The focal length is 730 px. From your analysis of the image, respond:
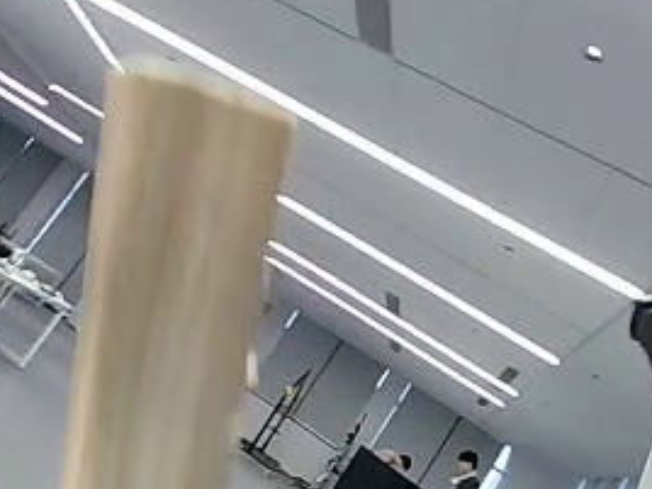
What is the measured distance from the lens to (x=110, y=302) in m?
0.092

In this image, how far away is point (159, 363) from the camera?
93 millimetres

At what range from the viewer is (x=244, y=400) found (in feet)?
0.329

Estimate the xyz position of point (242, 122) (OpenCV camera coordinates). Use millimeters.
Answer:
(-10, -15, 92)

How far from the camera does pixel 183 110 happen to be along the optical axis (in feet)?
0.297

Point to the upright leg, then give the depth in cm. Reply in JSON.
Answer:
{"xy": [154, 473], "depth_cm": 9.5}

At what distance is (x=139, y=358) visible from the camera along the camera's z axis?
9.3 cm

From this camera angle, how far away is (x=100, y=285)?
0.302 ft

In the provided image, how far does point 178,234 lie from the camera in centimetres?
9.2

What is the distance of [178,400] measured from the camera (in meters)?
0.094

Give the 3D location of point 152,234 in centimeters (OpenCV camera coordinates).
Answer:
(-2.2, -0.1, 9.1)

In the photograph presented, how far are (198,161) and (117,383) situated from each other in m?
0.030
